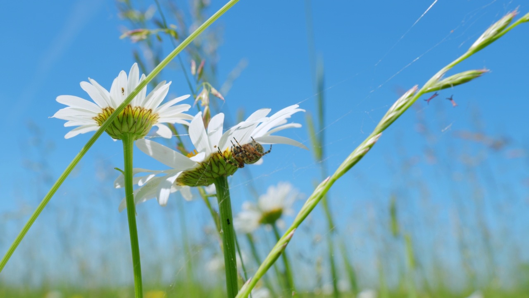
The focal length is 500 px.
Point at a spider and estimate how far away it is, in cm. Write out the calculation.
Position in the image: (245, 153)
Edge pixels: (222, 157), (271, 149)
Size in the image = √((271 - 222)² + (157 - 149)²) = 50 px
Physical size ≈ 1.2 cm
Depth = focal length × physical size / size in the image = 500 × 1.2 / 50 = 12.0 cm
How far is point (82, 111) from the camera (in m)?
0.124
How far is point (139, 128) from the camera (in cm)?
12.1
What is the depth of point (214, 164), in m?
0.121
